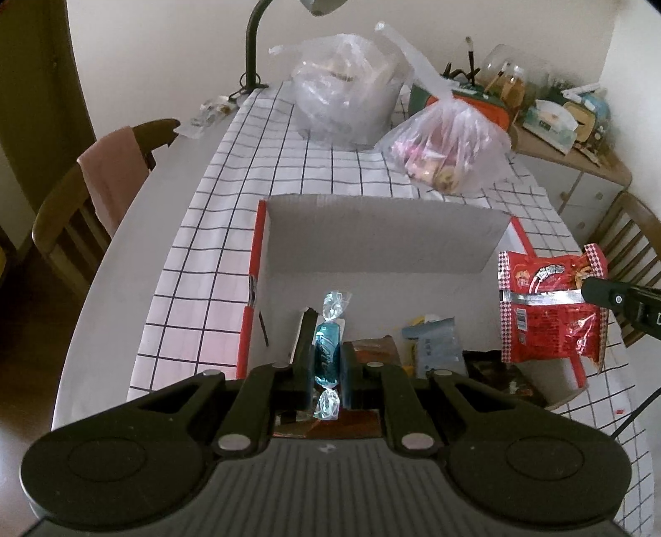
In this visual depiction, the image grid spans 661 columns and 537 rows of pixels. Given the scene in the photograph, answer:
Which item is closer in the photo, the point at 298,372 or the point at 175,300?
the point at 298,372

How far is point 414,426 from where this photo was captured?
64mm

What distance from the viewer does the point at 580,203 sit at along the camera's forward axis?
75.9 cm

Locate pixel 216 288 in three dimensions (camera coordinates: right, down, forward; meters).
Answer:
(-0.133, 0.023, 0.347)

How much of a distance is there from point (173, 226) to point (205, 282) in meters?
0.124

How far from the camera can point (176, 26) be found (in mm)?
601

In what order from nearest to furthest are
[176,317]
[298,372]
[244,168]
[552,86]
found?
[298,372] < [176,317] < [244,168] < [552,86]

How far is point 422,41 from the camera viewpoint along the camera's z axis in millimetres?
698

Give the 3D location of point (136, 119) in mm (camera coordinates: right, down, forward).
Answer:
(-641, -501, 805)

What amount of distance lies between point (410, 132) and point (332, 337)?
0.438 metres

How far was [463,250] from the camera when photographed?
0.351 m

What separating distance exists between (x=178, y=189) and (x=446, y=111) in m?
0.452

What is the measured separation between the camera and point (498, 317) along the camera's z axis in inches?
13.60

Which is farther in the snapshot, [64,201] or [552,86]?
[552,86]

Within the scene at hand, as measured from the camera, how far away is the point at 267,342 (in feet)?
0.970

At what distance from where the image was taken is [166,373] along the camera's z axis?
10.83 inches

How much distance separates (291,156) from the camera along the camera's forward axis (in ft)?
1.752

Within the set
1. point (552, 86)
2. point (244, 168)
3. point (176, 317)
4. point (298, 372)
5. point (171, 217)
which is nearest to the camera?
point (298, 372)

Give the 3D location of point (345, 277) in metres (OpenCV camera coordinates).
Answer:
(0.018, 0.010, 0.369)

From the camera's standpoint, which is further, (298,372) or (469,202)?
(469,202)

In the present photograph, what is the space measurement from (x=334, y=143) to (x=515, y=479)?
0.586 m

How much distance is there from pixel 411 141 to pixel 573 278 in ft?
1.238

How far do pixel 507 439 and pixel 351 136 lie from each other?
56.4 centimetres
